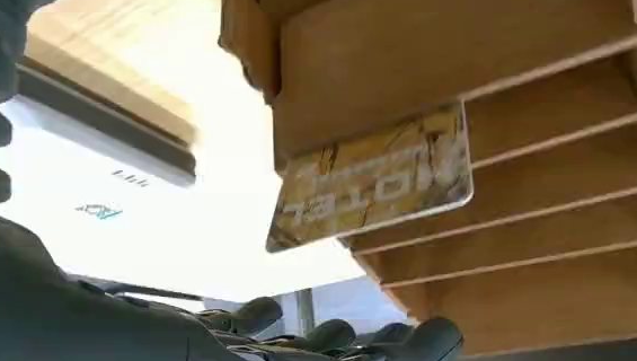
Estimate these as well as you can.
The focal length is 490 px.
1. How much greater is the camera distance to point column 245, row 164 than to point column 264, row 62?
6.5 inches
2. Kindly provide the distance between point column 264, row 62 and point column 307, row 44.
0.6 inches
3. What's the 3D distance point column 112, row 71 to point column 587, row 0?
8.0 inches
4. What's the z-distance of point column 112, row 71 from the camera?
9.4 inches
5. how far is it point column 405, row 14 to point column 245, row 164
7.9 inches
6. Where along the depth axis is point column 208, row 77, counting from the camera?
9.9 inches
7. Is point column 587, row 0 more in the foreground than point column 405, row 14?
yes
